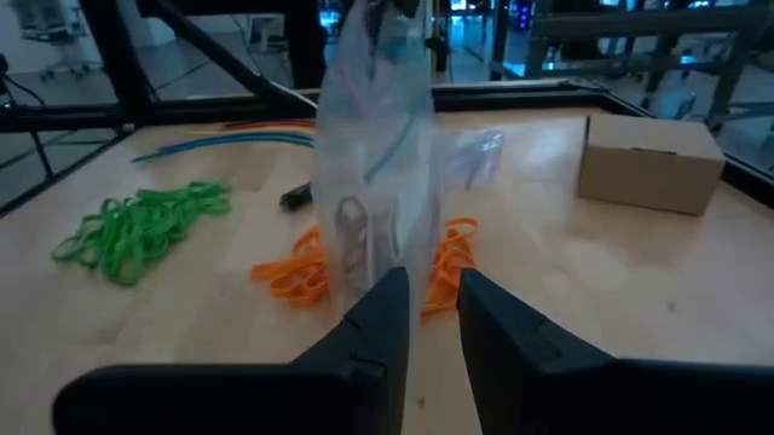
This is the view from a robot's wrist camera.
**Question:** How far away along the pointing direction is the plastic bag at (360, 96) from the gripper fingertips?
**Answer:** Still 8.3 centimetres.

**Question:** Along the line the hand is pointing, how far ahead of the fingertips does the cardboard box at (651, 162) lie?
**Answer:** 23.4 centimetres forward.

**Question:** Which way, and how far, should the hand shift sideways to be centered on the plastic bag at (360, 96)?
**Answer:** Estimate: 2.3 centimetres left.

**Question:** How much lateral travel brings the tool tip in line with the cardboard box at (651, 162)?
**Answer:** Approximately 21.3 centimetres right.

